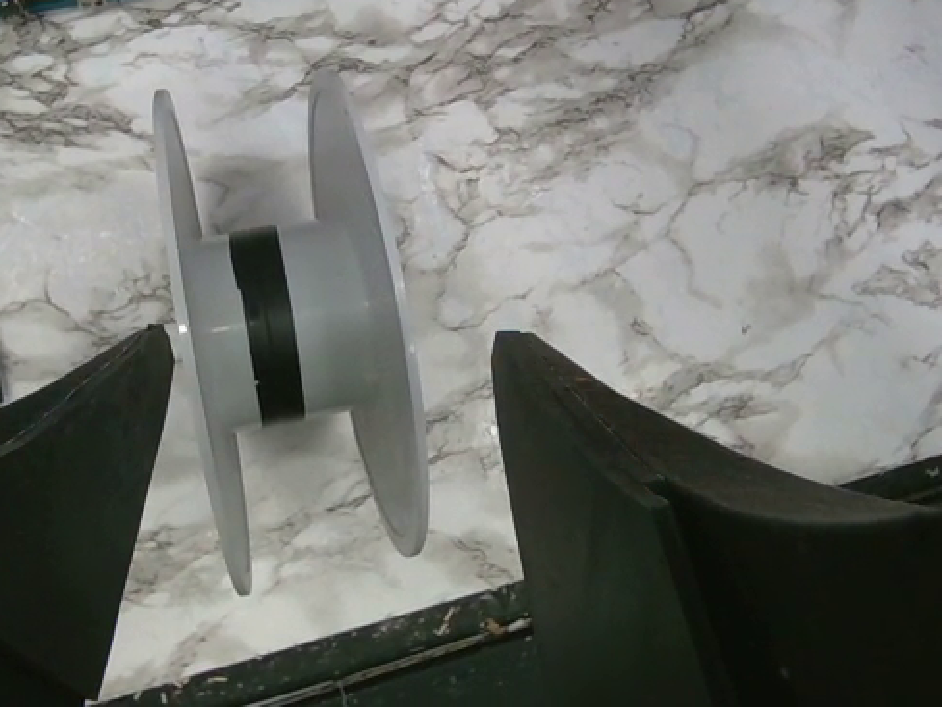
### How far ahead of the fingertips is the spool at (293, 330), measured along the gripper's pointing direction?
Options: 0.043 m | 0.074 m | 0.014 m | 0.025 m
0.074 m

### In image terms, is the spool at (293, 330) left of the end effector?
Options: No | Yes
Yes

